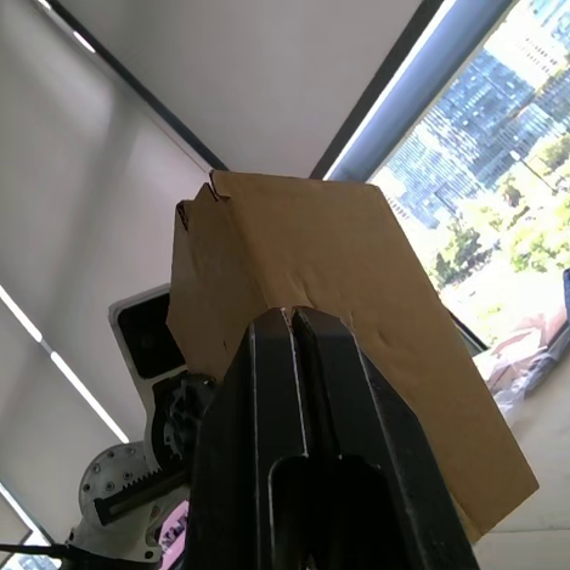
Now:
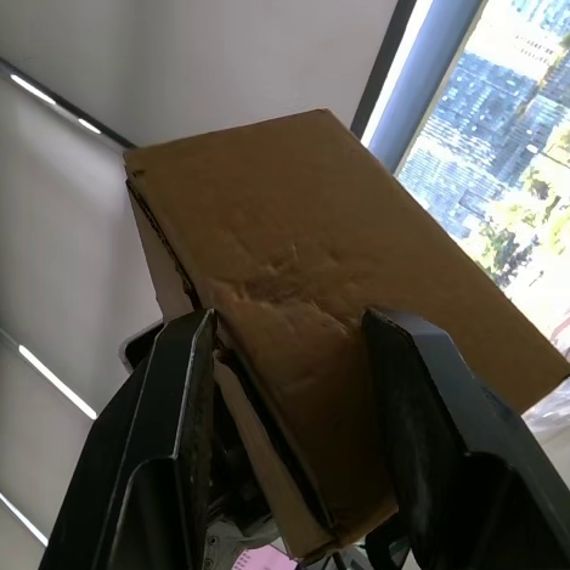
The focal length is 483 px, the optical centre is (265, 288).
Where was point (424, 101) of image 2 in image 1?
[429, 92]
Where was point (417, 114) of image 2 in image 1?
[419, 104]
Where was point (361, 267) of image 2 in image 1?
moved
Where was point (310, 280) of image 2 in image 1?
moved
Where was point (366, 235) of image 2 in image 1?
moved
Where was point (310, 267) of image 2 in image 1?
moved
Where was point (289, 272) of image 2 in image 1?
moved
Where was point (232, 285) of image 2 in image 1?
moved
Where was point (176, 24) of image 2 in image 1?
out of view
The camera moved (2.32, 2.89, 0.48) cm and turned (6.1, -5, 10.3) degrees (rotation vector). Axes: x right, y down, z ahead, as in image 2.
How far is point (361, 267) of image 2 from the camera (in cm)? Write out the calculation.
In image 1: it moved, so can't triangulate
Depth by eye: about 11.6 cm
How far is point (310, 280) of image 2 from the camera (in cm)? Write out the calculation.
In image 1: it moved, so can't triangulate
Depth by eye: about 11.1 cm
